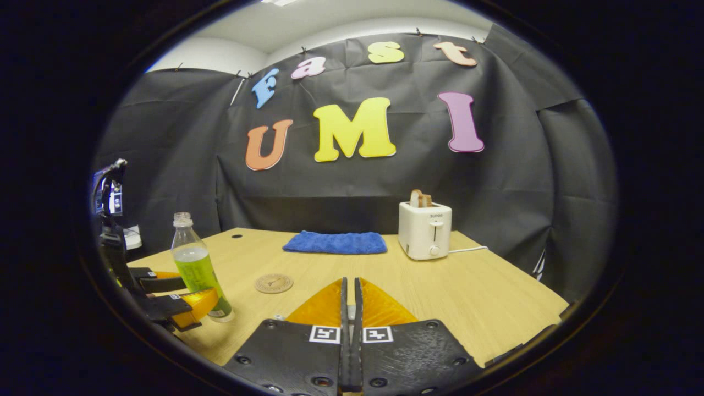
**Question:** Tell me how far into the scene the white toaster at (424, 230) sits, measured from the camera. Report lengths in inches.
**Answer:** I'd estimate 16.9 in.

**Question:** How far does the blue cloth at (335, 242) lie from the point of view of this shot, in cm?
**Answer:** Maybe 59.3 cm.

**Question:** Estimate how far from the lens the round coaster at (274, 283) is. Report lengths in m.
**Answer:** About 0.320 m from the camera.

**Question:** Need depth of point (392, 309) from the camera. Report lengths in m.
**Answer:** 0.089 m, roughly.

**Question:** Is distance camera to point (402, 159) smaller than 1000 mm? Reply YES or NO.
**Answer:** YES

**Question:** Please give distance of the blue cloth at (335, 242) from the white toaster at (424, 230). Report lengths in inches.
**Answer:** Estimated: 12.1 in.

